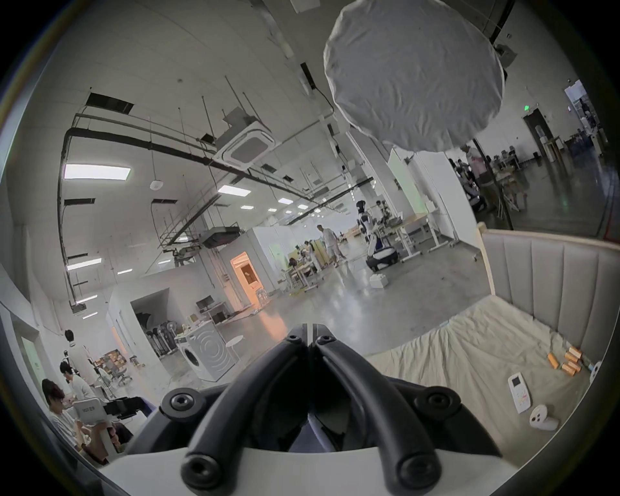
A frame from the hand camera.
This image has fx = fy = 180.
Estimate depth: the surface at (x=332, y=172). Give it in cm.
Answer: Close to 733.8 cm.
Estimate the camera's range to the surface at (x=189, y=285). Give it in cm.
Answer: Maybe 650.7 cm.
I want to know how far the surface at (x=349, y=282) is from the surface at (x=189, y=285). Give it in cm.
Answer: I get 645.0 cm.
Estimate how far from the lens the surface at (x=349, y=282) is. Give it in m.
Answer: About 4.182 m.
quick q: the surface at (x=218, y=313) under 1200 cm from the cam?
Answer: yes
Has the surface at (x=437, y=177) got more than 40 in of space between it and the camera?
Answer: yes
